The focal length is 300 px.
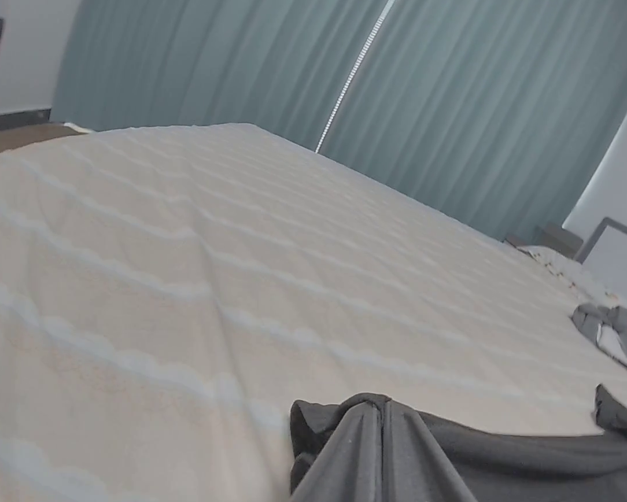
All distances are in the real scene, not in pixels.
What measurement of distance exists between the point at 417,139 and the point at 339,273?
1.369 metres

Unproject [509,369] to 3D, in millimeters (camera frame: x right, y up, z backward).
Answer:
(232, -147, -298)

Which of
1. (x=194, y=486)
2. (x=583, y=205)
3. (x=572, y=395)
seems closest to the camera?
(x=194, y=486)

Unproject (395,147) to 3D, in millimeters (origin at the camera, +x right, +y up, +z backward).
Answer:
(418, 552, -1500)

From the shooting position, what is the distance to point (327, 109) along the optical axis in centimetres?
145.1

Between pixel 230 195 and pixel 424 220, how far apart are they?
647 millimetres

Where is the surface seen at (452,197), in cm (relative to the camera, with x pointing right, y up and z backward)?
(78.6, 31.6, -158.8)

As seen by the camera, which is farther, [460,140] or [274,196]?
[460,140]

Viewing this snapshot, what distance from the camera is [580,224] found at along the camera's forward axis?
142.8 centimetres

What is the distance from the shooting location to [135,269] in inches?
9.28

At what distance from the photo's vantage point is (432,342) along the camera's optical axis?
0.301m

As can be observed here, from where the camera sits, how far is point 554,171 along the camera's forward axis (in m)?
1.447

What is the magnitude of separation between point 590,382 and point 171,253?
617 mm

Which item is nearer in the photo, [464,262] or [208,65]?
[464,262]

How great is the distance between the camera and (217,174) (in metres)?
0.504

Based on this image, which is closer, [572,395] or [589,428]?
[589,428]

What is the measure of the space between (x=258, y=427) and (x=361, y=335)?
0.138m

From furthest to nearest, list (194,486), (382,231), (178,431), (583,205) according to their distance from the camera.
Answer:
(583,205) → (382,231) → (178,431) → (194,486)

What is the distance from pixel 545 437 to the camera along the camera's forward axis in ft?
0.650

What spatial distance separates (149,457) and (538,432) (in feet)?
1.047

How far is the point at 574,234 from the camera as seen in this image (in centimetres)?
145.2

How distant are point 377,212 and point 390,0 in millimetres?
1245

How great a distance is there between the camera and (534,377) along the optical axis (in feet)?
0.981
